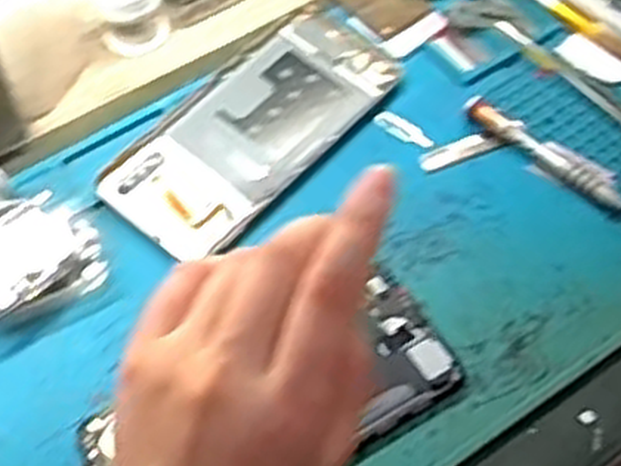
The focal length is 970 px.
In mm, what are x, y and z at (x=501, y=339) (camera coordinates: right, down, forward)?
(86, 48, 432)

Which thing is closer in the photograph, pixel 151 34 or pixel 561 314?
pixel 561 314

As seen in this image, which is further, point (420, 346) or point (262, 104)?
point (262, 104)

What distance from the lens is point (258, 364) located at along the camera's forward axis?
303 millimetres

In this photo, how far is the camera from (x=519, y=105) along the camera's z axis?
506 mm

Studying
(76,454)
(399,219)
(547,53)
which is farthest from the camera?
(547,53)

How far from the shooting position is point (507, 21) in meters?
0.527

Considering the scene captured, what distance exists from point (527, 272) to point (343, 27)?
0.176m

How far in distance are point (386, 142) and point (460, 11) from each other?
0.096m

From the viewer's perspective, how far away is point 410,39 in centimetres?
53.1

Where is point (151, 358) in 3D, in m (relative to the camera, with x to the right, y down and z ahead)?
(-0.054, 0.043, 0.328)

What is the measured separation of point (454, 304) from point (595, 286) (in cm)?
6.5

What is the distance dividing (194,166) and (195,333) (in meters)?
0.179

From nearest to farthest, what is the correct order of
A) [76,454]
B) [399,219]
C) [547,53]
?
[76,454]
[399,219]
[547,53]

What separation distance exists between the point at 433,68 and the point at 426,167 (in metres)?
0.066

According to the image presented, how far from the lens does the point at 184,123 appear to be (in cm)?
50.1

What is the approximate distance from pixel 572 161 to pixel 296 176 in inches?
5.38

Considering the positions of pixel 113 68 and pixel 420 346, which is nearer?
pixel 420 346

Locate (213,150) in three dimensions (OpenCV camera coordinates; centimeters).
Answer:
(-4.9, -4.2, 49.2)

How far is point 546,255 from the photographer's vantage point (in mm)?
454

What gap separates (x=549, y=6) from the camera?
1.747 feet

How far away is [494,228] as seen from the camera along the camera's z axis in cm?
46.4

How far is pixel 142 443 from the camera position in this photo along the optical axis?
0.321 meters
